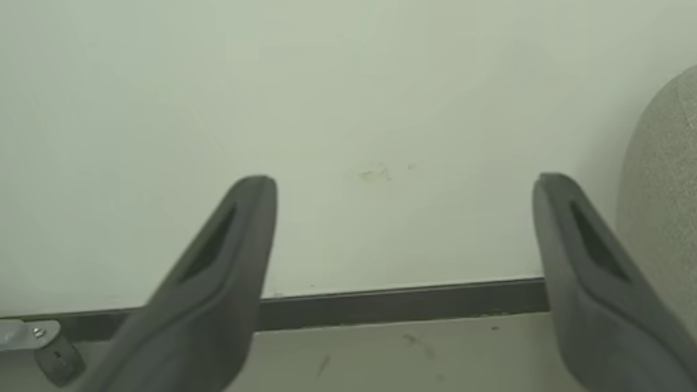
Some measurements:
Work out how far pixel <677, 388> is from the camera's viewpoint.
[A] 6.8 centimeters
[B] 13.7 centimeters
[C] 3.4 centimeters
A

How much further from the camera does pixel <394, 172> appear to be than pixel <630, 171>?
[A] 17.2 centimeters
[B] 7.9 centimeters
A

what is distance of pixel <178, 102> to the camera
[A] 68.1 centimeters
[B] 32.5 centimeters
A

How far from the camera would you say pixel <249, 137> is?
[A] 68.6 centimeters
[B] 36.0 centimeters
A

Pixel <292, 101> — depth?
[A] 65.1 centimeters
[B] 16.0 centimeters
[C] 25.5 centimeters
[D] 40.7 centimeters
A

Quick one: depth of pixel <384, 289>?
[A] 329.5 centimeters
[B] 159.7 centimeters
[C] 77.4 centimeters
C

